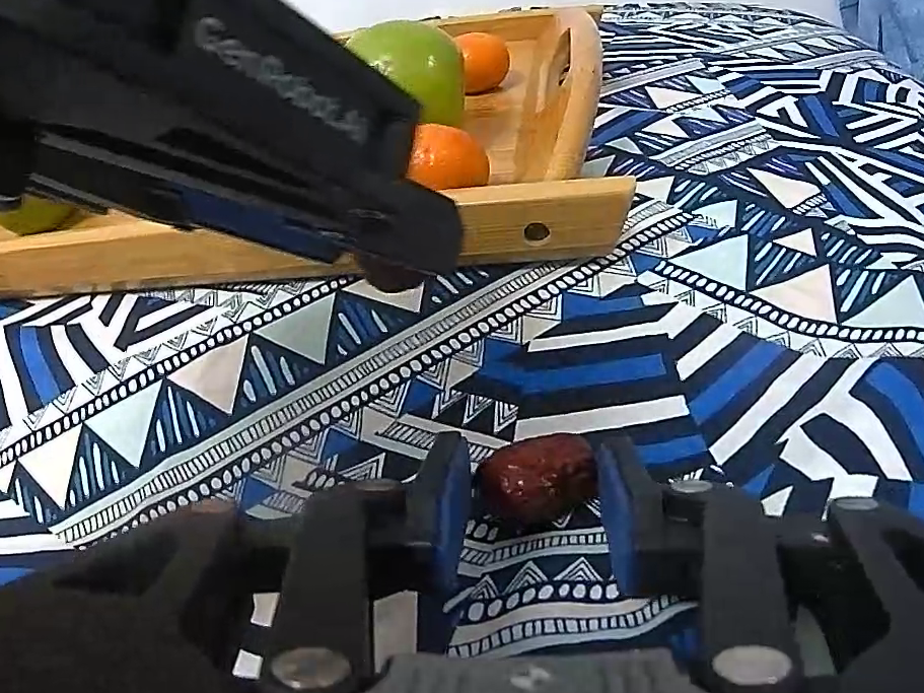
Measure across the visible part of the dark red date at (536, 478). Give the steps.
Physical size: about 1.8 cm
Endpoints: (526, 440), (548, 522)
Apparent size = sqrt((548 - 526)^2 + (522 - 440)^2) = 85 px
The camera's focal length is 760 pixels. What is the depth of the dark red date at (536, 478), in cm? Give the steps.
Distance = focal length * physical size / apparent size = 760 * 1.8 / 85 = 16.1 cm
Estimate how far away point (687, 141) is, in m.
0.331
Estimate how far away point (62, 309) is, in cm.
26.1
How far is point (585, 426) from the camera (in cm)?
19.3
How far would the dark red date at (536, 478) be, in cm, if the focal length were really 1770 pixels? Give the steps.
Distance = focal length * physical size / apparent size = 1770 * 1.8 / 85 = 37.5 cm
